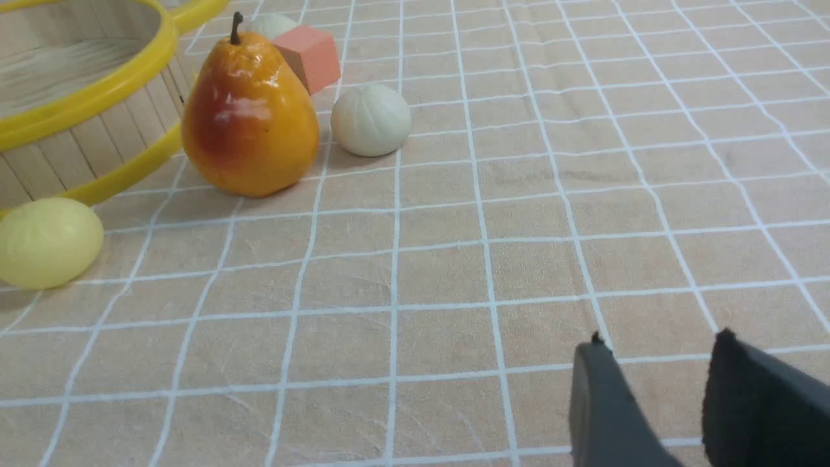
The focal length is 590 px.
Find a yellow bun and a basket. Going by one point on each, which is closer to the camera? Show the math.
Yellow bun: at (50, 229), depth ≈ 29.7 cm
Basket: at (111, 95), depth ≈ 34.4 cm
Depths: 29.7 < 34.4
Answer: yellow bun
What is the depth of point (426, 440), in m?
0.229
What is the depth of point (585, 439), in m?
0.085
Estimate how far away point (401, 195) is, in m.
0.344
